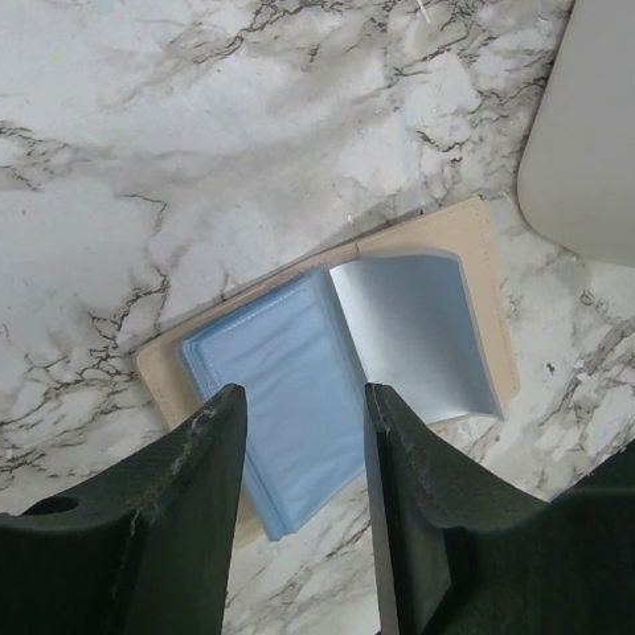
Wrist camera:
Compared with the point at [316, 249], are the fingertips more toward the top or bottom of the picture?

bottom

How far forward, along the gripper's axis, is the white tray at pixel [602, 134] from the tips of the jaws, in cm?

13.9

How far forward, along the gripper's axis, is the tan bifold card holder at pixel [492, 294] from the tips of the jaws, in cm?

11.2

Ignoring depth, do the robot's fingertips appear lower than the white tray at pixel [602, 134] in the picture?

yes

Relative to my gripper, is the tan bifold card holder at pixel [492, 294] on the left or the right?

right

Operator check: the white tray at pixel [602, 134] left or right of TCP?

right

